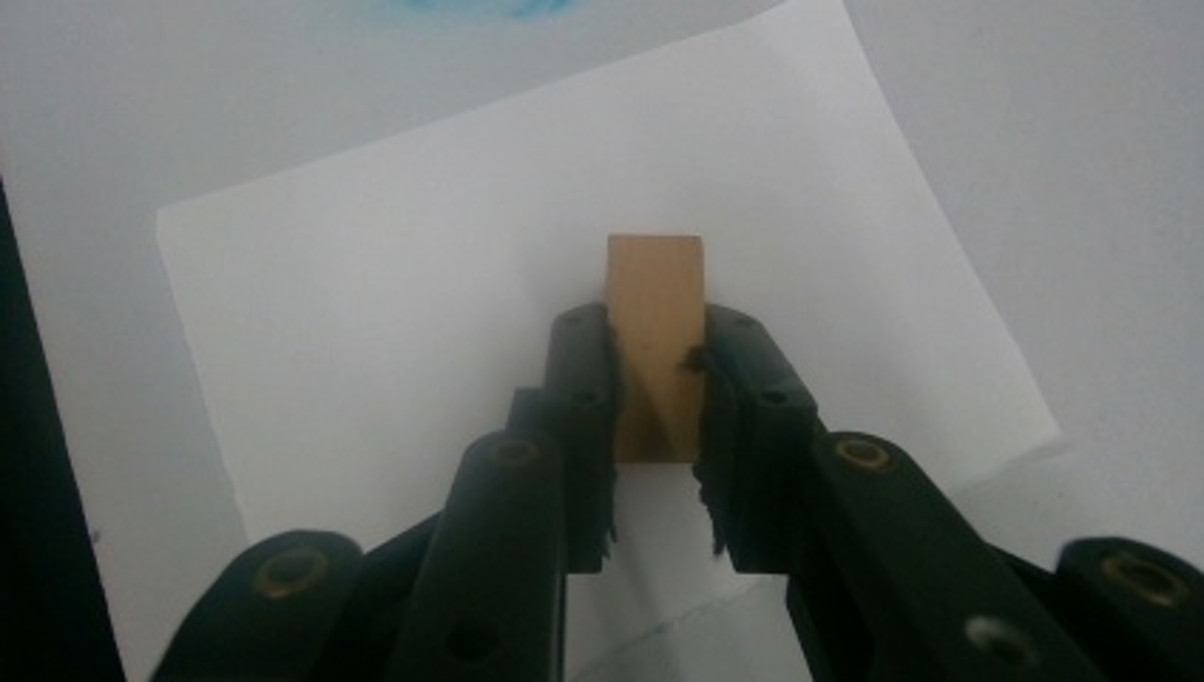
The small wooden block at column 654, row 333 is approximately 1.2 cm in width.
As far as I can tell, the small wooden block at column 654, row 333 is 9.3 cm from the camera.
At full length, the small wooden block at column 654, row 333 measures close to 3.4 cm.
